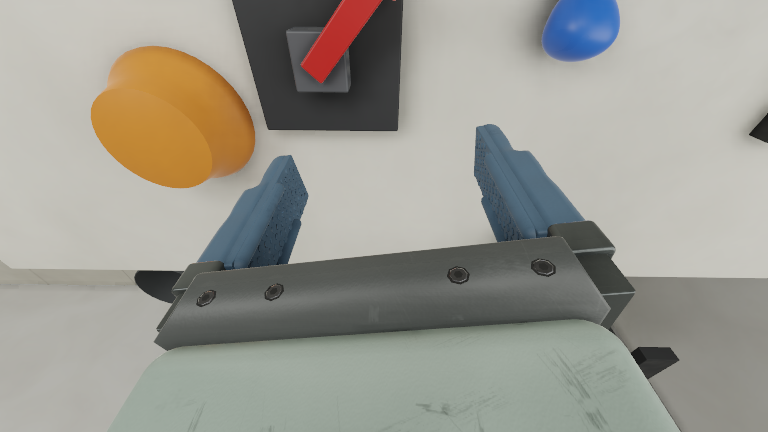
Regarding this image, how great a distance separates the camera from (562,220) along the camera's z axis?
0.080 m

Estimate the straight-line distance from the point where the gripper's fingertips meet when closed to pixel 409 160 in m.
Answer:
0.208

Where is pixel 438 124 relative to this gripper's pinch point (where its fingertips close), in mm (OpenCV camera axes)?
(63, -77, 170)

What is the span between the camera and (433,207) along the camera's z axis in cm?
40.1

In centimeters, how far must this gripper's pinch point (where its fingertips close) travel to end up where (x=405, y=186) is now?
22.9

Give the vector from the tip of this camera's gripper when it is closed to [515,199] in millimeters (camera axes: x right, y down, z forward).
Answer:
(43, 23, -59)

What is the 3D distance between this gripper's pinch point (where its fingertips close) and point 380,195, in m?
0.237

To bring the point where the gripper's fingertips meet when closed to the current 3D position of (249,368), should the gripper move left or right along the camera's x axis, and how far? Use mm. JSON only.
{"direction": "left", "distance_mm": 26}

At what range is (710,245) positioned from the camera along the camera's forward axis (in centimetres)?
44.6

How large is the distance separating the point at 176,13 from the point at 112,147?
5.64 inches

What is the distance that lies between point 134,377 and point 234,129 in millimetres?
1887

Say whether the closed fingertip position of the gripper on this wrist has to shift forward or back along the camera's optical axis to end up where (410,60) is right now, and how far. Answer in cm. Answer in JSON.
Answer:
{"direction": "forward", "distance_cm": 12.7}

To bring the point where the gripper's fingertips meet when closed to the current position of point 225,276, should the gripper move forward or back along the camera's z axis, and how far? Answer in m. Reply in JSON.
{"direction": "back", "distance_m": 0.078}

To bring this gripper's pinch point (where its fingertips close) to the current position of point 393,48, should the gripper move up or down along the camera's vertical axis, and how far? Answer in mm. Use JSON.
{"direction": "up", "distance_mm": 125}

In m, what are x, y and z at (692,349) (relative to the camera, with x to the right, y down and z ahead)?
(1.399, 0.606, 1.262)

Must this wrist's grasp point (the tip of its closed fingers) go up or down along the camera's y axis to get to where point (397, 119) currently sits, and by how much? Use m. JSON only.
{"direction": "up", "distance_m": 0.075}

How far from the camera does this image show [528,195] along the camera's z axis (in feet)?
0.300

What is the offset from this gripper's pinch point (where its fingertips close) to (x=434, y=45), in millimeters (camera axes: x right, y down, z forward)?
(49, -137, 119)

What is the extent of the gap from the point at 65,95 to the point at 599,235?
486mm

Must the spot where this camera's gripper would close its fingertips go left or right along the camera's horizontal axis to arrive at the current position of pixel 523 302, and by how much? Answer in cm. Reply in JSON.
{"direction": "right", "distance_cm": 2.7}
